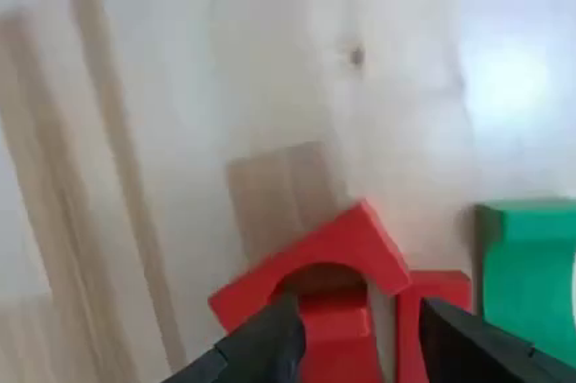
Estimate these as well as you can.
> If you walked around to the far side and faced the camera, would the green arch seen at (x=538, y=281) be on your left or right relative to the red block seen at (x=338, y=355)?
left
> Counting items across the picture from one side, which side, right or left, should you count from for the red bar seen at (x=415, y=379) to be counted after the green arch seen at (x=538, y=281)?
right
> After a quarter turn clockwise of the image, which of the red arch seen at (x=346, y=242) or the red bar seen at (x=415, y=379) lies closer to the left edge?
the red bar
